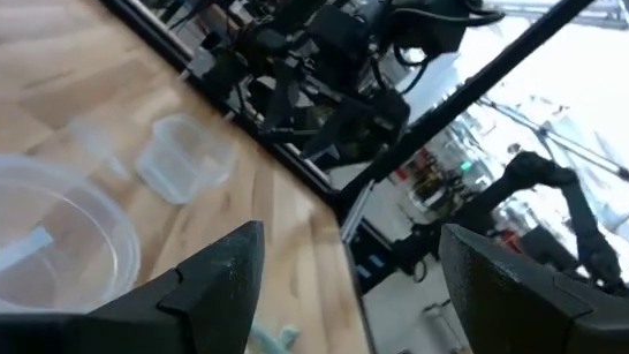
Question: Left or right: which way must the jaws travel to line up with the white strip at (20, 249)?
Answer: Left.

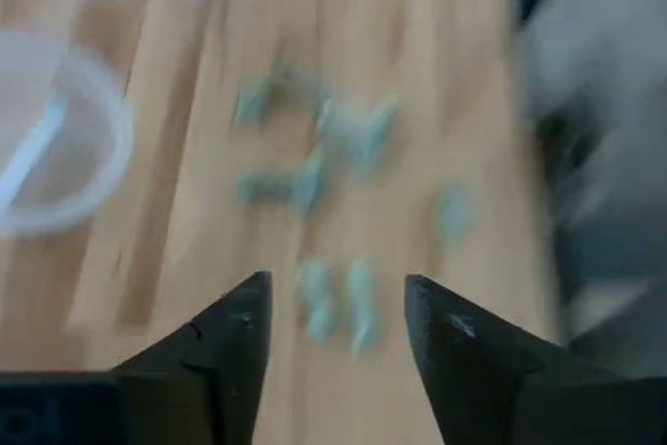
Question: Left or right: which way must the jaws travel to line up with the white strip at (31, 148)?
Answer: Left.

